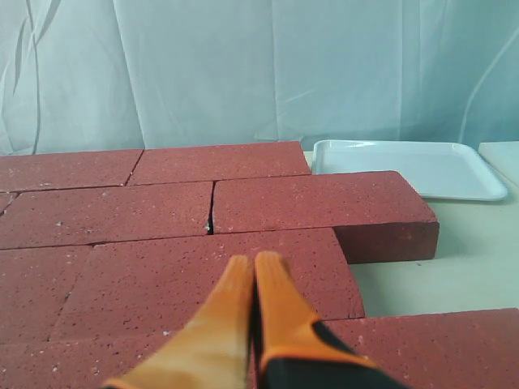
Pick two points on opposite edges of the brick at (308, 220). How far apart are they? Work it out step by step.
True size ≈ 23.2 cm
Endpoints: (214, 226), (433, 213)
Size in pixels = sqrt((433 - 214)^2 + (226 - 213)^2) = 219 px
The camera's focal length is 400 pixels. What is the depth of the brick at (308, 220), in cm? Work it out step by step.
Depth = focal length * true size / size in pixels = 400 * 23.2 / 219 = 42.4 cm
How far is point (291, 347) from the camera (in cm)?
7.1
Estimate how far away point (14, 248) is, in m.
0.399
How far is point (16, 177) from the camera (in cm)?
54.4
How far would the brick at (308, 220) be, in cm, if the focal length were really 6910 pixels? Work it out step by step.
Depth = focal length * true size / size in pixels = 6910 * 23.2 / 219 = 732.0 cm
